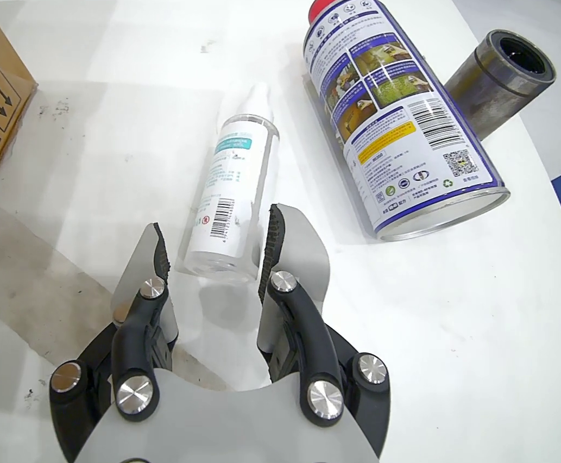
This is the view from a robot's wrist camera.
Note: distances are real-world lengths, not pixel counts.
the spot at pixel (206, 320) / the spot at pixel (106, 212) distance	93 millimetres
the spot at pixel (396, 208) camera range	144 millimetres
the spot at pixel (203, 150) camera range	181 millimetres
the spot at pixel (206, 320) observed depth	145 millimetres
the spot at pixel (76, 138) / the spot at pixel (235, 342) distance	176 millimetres
